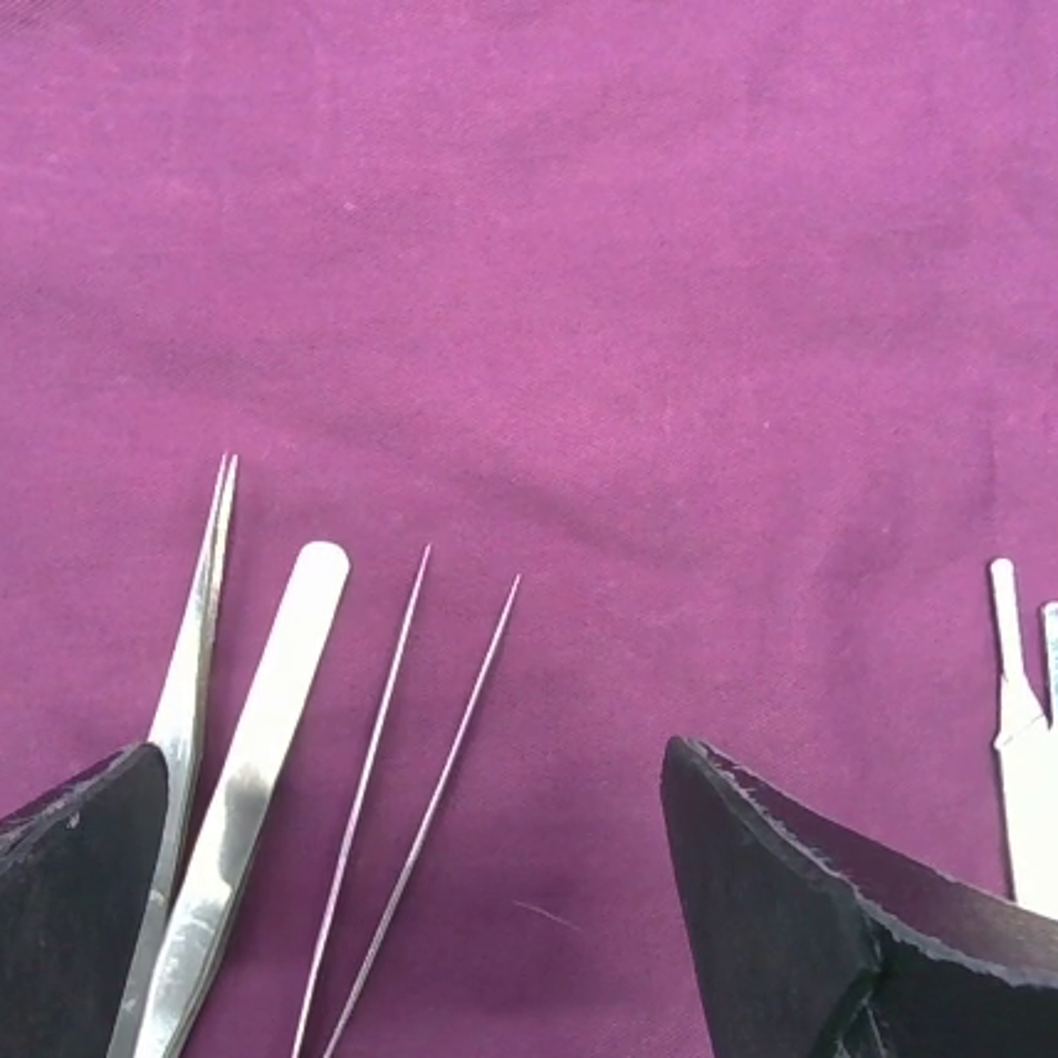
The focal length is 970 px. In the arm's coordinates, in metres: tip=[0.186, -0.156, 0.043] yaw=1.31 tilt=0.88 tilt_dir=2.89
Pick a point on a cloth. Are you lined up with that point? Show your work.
Cloth: pixel (730, 322)
Where the gripper would land, going straight down: (423, 740)
Offset right in the image ≈ 0.056 m
Offset up in the image ≈ 0.078 m
Image right, in the arm's axes = (cos(yaw), sin(yaw)) = (cos(1.31), sin(1.31)) = (0.258, 0.966)
Image up, in the arm's axes = (-sin(yaw), cos(yaw)) = (-0.966, 0.258)
Move = offset right × image right + offset up × image up = 0.056 × (0.258, 0.966) + 0.078 × (-0.966, 0.258) = (-0.061, 0.074) m
Target = tip + move = (0.186, -0.156) + (-0.061, 0.074) = (0.125, -0.082) m
Distance to move = √((-0.061)² + 0.074²) = 0.096 m
Lined up (within 0.02 m)? 0.096 ≥ 0.02, so no
